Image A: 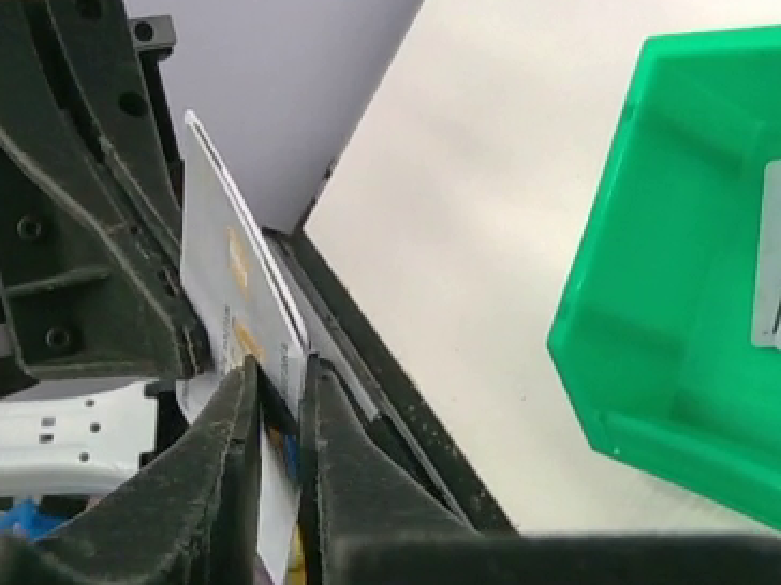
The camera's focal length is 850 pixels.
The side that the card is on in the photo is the left.
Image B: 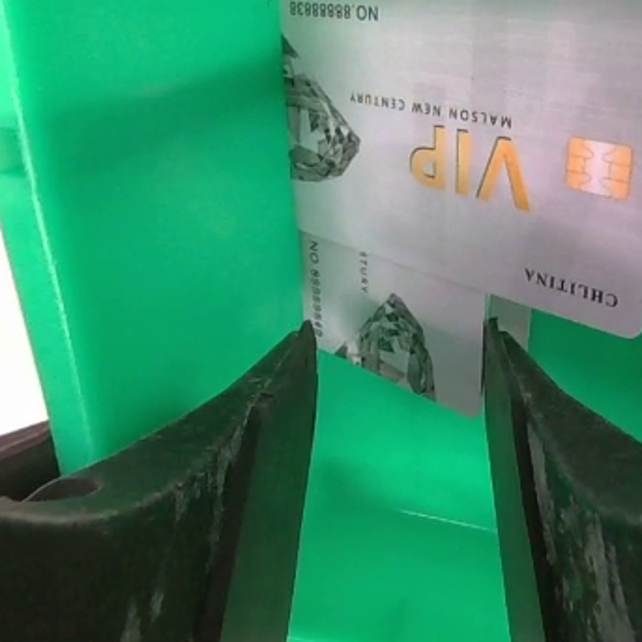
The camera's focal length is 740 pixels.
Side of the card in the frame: right.
